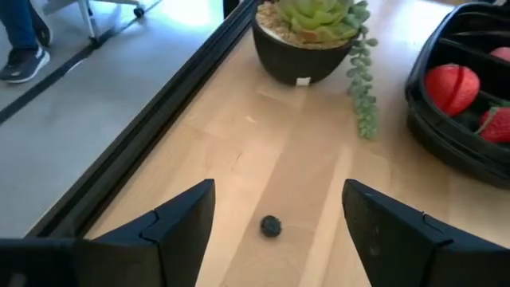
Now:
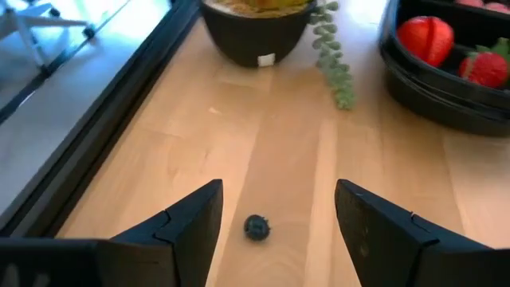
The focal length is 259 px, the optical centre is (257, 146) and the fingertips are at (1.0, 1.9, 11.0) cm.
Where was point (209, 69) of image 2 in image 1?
[251, 80]
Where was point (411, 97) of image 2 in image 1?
[427, 139]
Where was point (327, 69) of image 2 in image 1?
[356, 98]
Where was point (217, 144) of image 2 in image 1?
[248, 149]
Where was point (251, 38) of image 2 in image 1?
[293, 62]
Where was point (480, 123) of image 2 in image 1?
[484, 175]
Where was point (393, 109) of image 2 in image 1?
[408, 145]
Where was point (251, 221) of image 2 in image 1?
[267, 220]
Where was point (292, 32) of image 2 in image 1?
[329, 63]
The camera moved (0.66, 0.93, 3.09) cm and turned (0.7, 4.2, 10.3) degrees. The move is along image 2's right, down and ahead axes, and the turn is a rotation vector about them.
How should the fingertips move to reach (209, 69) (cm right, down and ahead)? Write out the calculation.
In image 1: (251, 80)
Lens distortion: small
With the camera's turn undone = (251, 80) rotated by (-0.7, -4.2, -10.3) degrees = (221, 87)
Parallax in y = 87 - 69 = 18 px
Pixels from centre = 87 - 146 = -59 px
Depth = (focal length * move down - pixels from centre * move ahead) / parallax = (259 * 0.93 - (-59) * 3.09) / 18 = (240.87 - (-182.31)) / 18 = 423.18 / 18 = 23.5 cm
Right of the camera = (x - centre x) * depth / focal length = (209 - 257) * 23.5 / 259 = -4.4 cm
Down from the camera = (y - centre y) * depth / focal length = (69 - 146) * 23.5 / 259 = -7.0 cm
Offset = (right, down, depth) - fingertips = (-4.4, -7.0, 23.5) - (1.0, 1.9, 11.0) = (-5.4, -8.9, 12.5) cm
Between the fingers? no
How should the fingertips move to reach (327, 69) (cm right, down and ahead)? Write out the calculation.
In image 1: (356, 98)
Lens distortion: small
With the camera's turn undone = (356, 98) rotated by (-0.7, -4.2, -10.3) degrees = (325, 88)
Parallax in y = 88 - 69 = 19 px
Pixels from centre = 88 - 146 = -58 px
Depth = (focal length * move down - pixels from centre * move ahead) / parallax = (259 * 0.93 - (-58) * 3.09) / 19 = (240.87 - (-179.22)) / 19 = 420.09 / 19 = 22.1 cm
Right of the camera = (x - centre x) * depth / focal length = (327 - 257) * 22.1 / 259 = 6.0 cm
Down from the camera = (y - centre y) * depth / focal length = (69 - 146) * 22.1 / 259 = -6.6 cm
Offset = (right, down, depth) - fingertips = (6.0, -6.6, 22.1) - (1.0, 1.9, 11.0) = (5.0, -8.5, 11.1) cm
Between the fingers? no
